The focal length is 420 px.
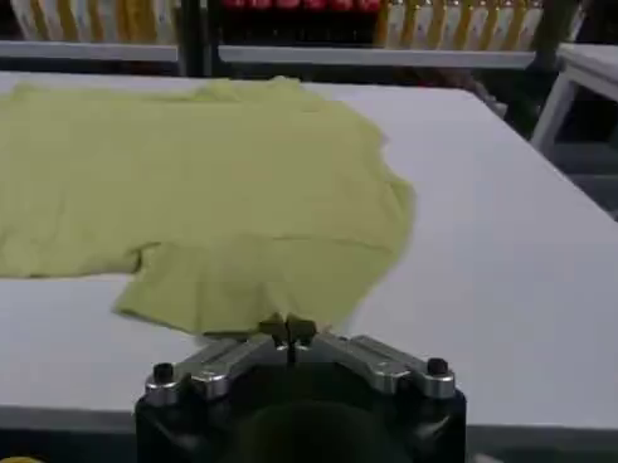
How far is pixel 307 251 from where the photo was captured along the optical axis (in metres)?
0.348

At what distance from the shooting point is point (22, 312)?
0.880 feet

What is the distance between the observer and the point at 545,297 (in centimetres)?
33.1

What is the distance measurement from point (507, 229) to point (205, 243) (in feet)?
0.910

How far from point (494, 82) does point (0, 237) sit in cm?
148.0

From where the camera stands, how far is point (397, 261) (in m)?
0.350

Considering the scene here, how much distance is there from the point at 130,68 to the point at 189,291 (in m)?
1.216

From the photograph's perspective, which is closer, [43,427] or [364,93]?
[43,427]

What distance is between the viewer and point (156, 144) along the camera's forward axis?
48.9 centimetres

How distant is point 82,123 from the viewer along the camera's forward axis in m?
0.521

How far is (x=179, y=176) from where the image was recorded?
1.407 feet

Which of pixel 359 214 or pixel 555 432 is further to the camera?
pixel 359 214

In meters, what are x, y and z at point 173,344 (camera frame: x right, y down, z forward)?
(-0.088, 0.072, 0.261)

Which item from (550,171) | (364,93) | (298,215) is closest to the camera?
(298,215)

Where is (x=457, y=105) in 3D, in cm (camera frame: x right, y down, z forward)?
(23.1, -19.7, 67.3)

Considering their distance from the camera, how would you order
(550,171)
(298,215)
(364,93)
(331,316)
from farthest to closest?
1. (364,93)
2. (550,171)
3. (298,215)
4. (331,316)

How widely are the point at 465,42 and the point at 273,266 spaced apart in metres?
1.137

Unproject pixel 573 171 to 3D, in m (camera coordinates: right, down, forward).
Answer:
(1.290, -0.291, 2.139)

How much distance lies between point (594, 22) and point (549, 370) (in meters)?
2.256

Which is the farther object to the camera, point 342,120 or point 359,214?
point 342,120

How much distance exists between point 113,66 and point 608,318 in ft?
4.496

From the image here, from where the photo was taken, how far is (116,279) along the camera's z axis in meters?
0.301

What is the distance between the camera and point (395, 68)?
54.58 inches
